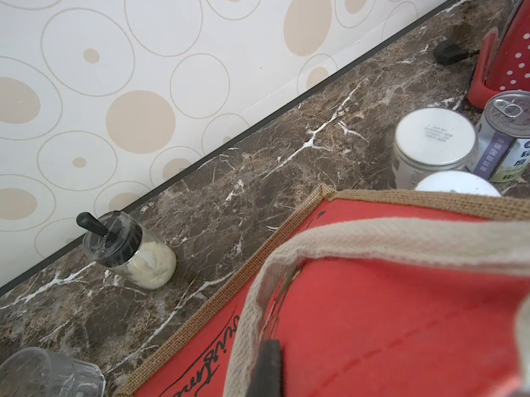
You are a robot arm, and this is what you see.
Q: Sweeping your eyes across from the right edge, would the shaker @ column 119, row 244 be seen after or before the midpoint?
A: after
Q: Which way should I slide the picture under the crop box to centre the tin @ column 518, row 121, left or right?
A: left
